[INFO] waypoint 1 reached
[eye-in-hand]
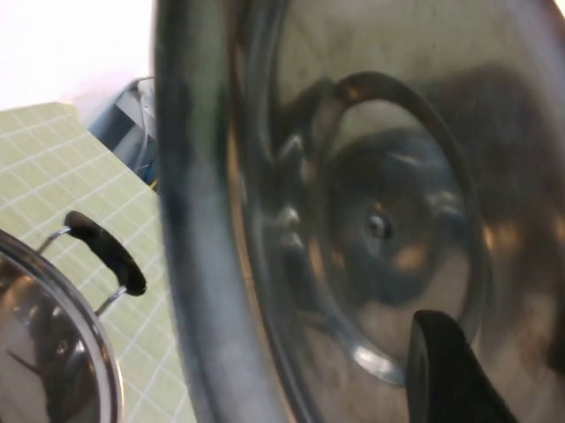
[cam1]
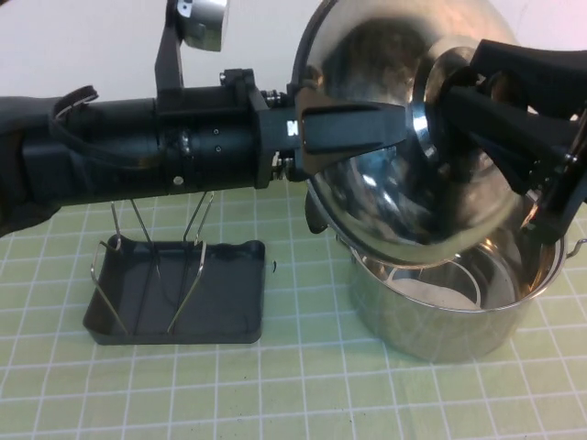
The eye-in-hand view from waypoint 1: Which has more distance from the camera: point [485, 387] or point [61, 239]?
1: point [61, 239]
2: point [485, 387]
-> 1
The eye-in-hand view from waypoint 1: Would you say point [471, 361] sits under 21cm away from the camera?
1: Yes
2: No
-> 1
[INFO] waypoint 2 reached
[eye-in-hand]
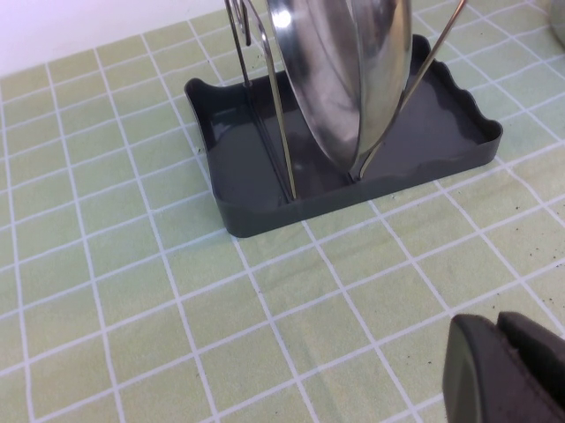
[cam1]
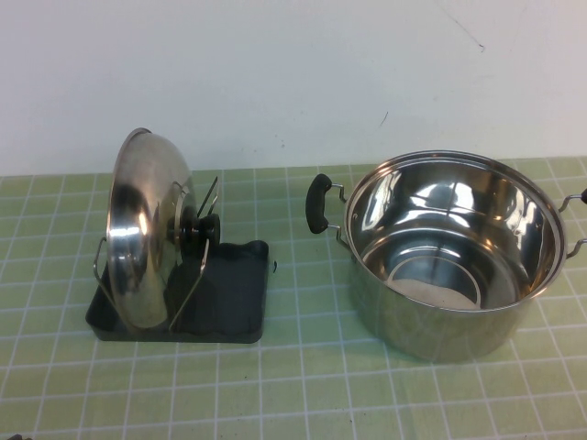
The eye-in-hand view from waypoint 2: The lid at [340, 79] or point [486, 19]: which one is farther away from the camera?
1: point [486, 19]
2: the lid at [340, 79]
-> 1
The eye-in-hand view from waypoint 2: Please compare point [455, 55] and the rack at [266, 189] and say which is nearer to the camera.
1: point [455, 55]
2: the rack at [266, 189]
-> 2
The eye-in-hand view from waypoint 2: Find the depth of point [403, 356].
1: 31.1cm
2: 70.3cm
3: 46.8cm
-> 1
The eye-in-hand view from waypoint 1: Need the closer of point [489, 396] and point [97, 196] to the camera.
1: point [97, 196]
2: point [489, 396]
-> 2
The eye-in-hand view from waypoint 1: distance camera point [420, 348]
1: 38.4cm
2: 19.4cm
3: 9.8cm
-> 3
